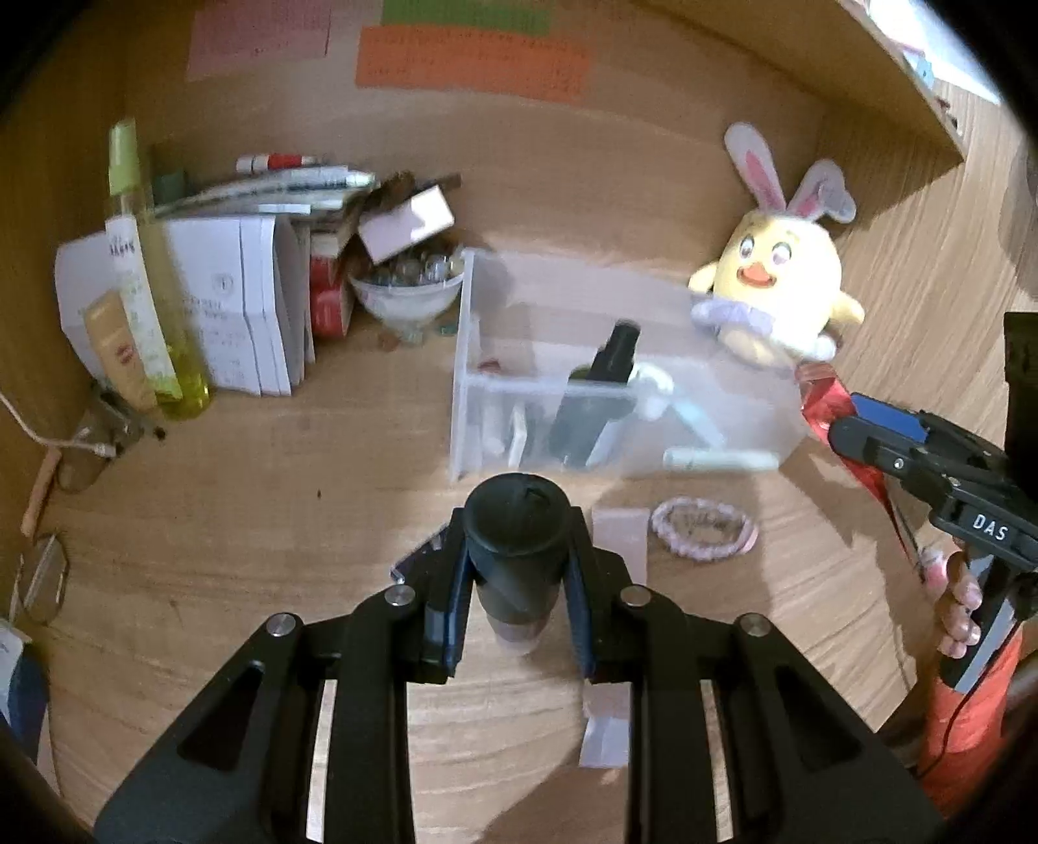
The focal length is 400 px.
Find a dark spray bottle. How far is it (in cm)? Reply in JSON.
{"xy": [601, 403], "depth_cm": 19.7}
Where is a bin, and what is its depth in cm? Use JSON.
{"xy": [462, 364], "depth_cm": 18.3}
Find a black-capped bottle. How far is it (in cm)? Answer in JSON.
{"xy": [518, 546], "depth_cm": 8.7}
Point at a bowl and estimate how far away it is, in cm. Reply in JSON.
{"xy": [406, 299], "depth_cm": 28.6}
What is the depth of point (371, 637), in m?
0.062
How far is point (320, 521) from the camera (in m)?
0.193
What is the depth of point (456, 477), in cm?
22.7
